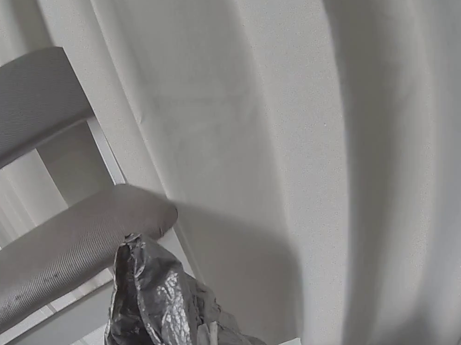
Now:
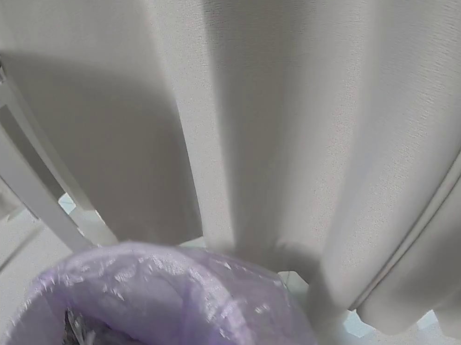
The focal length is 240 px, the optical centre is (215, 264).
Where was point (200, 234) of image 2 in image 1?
[298, 341]
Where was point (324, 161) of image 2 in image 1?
[404, 286]
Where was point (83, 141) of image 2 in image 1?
[225, 270]
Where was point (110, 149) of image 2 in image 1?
[242, 276]
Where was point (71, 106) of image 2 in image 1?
[221, 246]
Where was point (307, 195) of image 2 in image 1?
[392, 308]
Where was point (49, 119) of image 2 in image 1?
[203, 254]
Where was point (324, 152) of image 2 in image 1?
[404, 280]
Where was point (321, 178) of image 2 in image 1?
[402, 297]
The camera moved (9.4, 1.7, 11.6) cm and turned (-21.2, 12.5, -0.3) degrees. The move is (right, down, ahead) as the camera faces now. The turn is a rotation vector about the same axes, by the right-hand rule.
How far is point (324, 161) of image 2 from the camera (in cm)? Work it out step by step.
In image 1: (404, 286)
Lens distortion: too large to triangulate
Depth ≈ 21.0 cm
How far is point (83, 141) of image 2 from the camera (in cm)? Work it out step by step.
In image 1: (225, 270)
Lens distortion: too large to triangulate
Depth ≈ 25.4 cm
